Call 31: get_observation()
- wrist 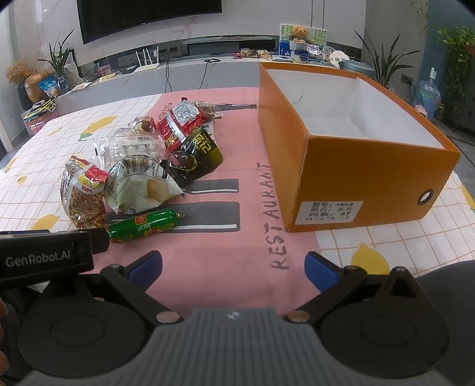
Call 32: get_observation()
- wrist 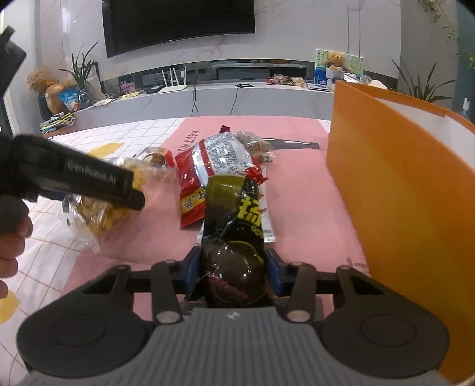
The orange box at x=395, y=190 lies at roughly 4.7 in from the camera.
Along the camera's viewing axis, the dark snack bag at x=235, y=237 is 4.5 in out.
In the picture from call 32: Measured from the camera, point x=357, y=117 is 6.7 in away.
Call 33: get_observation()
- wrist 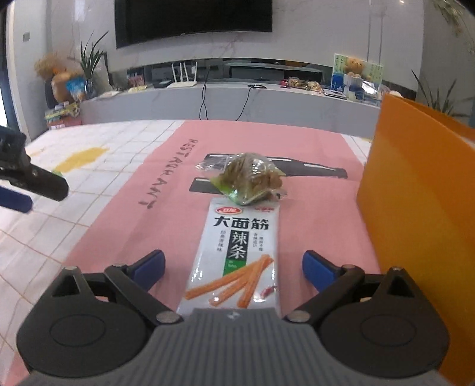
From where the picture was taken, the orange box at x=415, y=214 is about 4.1 in away.
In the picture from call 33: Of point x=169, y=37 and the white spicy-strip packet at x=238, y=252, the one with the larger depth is point x=169, y=37.
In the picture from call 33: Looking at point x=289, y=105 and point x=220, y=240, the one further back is point x=289, y=105.
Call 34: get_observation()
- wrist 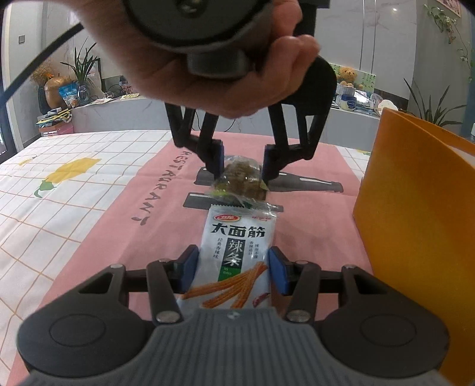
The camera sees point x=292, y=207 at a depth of 8.1 in.
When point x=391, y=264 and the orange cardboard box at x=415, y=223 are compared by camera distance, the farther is point x=391, y=264.
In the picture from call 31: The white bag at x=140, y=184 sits 8.7 in from the camera.
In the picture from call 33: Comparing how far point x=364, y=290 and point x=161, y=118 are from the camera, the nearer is point x=364, y=290.
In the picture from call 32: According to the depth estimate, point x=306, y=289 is 2.8 in from the camera.
